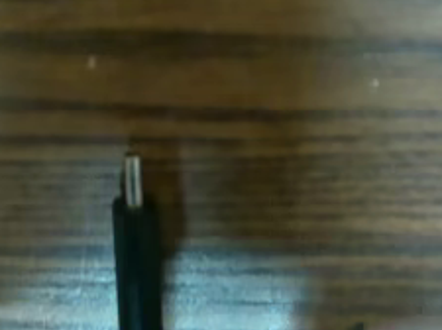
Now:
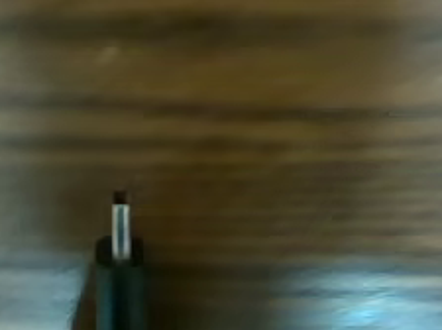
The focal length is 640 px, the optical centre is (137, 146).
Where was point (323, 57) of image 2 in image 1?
[267, 69]
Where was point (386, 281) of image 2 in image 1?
[324, 261]
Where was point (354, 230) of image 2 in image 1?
[296, 216]
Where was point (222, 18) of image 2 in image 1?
[185, 36]
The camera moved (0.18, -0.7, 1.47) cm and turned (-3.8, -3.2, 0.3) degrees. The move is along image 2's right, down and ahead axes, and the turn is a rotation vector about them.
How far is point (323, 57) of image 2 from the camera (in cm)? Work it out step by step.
In image 1: (267, 69)
Lens distortion: small
Corrected for the turn = (267, 69) rotated by (3.8, 3.2, -0.3) degrees = (306, 23)
Disparity in y = 23 - 57 = -34 px
Pixels from centre = 23 - 146 = -123 px
Depth = (focal length · move down - pixels from centre · move ahead) / disparity = (640 · (-0.7) - (-123) · 1.47) / (-34) = (-448 - (-180.81)) / (-34) = -267.19 / (-34) = 7.9 cm
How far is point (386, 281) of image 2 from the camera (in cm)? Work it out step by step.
In image 1: (324, 261)
Lens distortion: small
Corrected for the turn = (324, 261) rotated by (3.8, 3.2, -0.3) degrees = (362, 218)
Disparity in y = 218 - 281 = -63 px
Pixels from centre = 218 - 146 = 72 px
Depth = (focal length · move down - pixels from centre · move ahead) / disparity = (640 · (-0.7) - 72 · 1.47) / (-63) = (-448 - 105.84) / (-63) = -553.84 / (-63) = 8.8 cm
